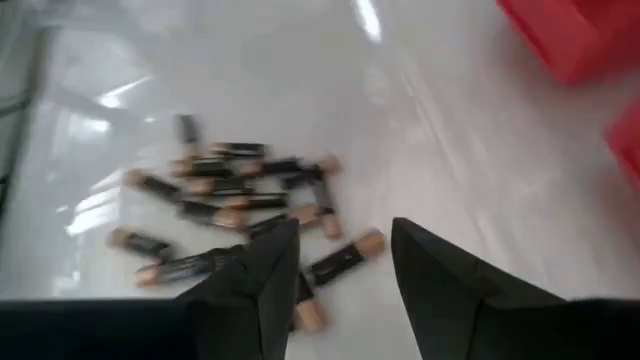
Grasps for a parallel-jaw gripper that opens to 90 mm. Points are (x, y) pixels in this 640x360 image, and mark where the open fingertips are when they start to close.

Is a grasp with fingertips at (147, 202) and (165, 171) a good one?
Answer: Yes

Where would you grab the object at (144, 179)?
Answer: [[149, 208], [171, 169]]

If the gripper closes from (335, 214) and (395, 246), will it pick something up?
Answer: No

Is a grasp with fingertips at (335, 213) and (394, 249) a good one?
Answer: No

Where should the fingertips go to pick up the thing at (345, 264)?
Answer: [[308, 248], [362, 293]]

